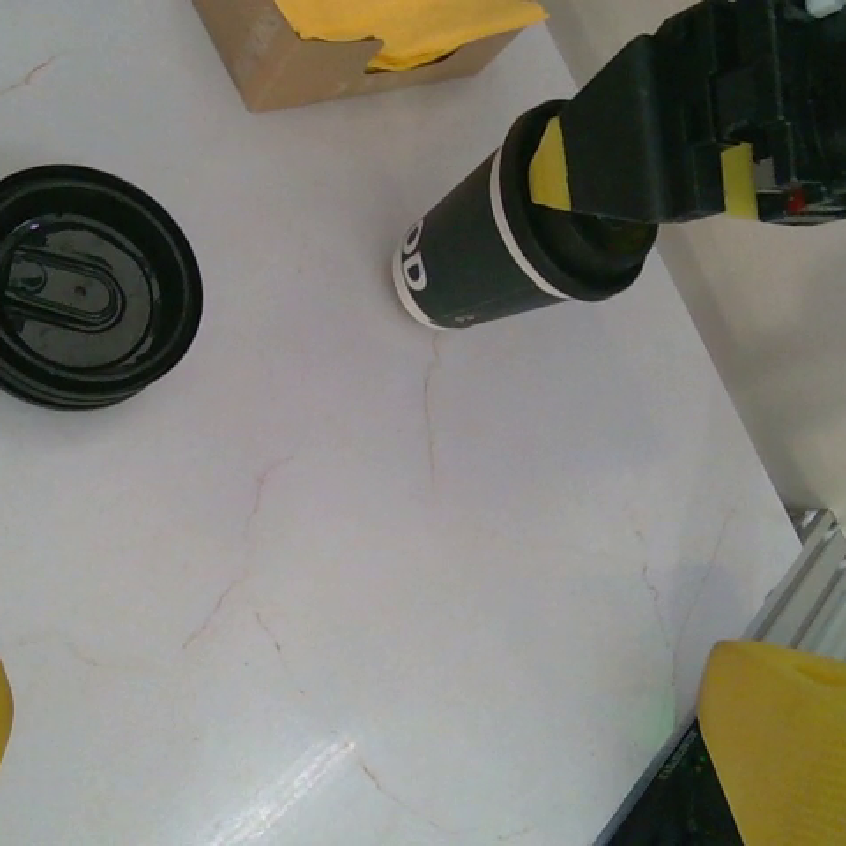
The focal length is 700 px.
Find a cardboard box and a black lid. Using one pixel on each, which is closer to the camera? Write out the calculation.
Cardboard box: at (279, 69), depth ≈ 35.1 cm
Black lid: at (76, 291), depth ≈ 27.1 cm
Compare the depths: 27.1 < 35.1
Closer to the camera: black lid
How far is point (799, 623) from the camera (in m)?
0.535
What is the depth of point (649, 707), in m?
0.427
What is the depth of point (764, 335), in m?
0.591
